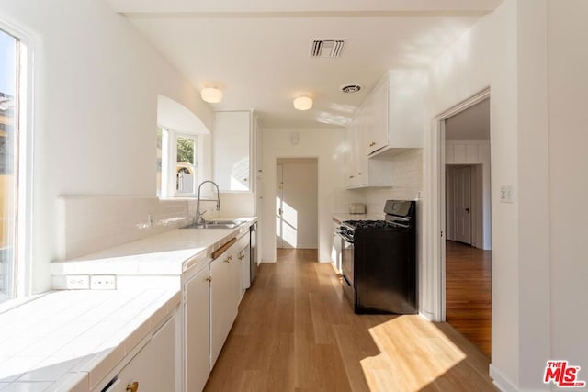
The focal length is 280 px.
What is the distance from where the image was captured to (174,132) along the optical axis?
11.6ft

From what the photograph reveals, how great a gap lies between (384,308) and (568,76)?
2.36 metres

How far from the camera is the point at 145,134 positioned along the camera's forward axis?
219 centimetres

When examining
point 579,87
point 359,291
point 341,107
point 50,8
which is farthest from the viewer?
point 341,107

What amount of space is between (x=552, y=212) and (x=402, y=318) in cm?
171

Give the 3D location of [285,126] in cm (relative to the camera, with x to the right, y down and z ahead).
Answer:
(-16, -126, 497)

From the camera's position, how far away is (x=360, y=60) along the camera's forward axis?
254 centimetres

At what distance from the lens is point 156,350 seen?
41.4 inches

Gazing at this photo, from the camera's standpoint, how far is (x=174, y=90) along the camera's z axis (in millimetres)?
2703

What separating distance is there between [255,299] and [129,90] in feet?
8.11

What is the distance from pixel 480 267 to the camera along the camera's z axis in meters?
4.82

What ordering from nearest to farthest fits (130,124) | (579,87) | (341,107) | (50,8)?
(50,8), (579,87), (130,124), (341,107)

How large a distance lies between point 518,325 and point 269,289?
2.63 metres

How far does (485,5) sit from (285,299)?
317cm

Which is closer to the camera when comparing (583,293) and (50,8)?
(50,8)

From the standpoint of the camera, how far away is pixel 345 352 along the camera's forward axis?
217cm

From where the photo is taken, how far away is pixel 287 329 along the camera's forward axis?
254 centimetres

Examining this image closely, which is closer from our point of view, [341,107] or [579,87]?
[579,87]

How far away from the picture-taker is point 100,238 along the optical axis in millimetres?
1586

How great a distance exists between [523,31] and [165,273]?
236 cm

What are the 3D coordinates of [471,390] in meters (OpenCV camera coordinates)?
(1.12, 1.22, 1.73)

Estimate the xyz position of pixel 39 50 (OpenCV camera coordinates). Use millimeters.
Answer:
(-1185, -677, 1284)

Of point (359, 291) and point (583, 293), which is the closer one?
point (583, 293)
